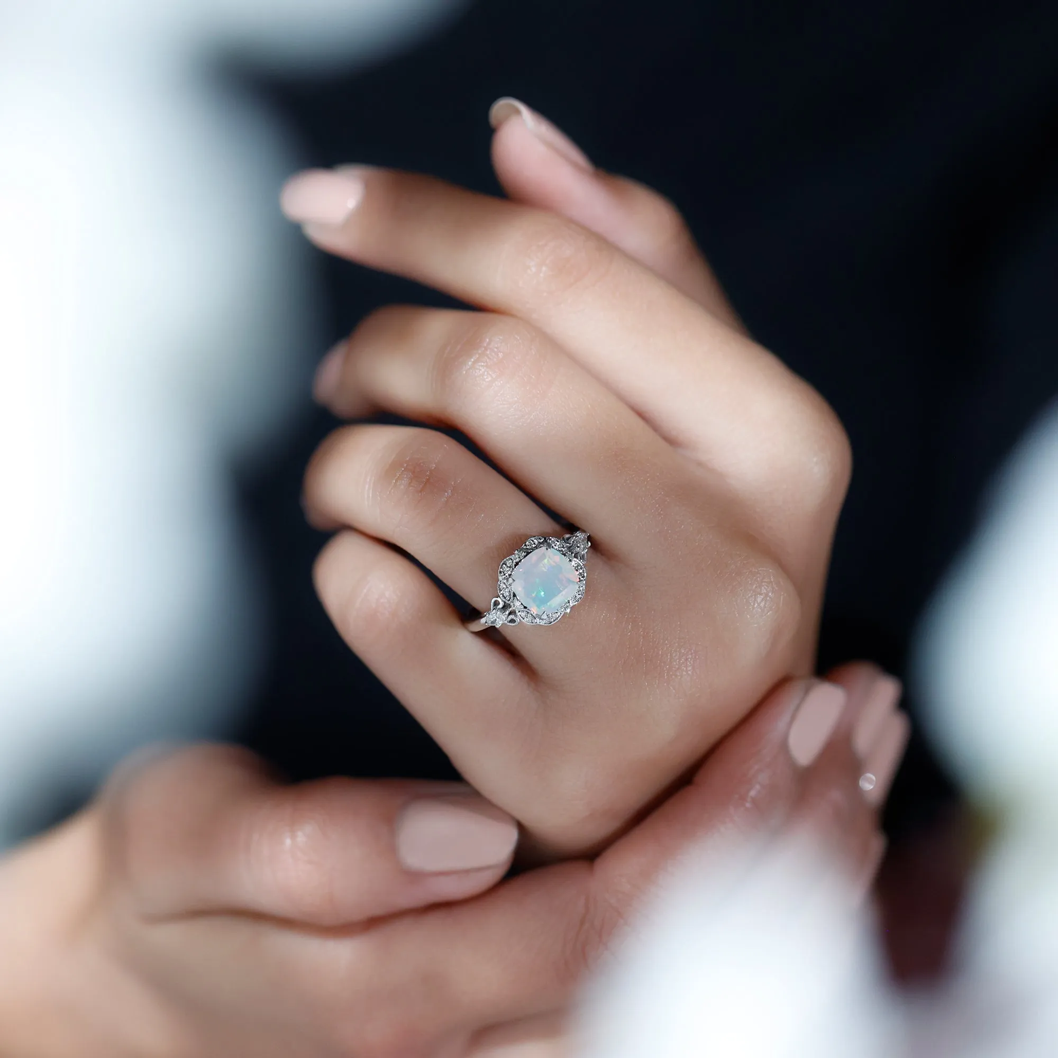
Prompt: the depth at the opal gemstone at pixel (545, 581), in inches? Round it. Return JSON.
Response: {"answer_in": 7}

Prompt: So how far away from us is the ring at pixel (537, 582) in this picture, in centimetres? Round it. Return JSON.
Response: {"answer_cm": 18}

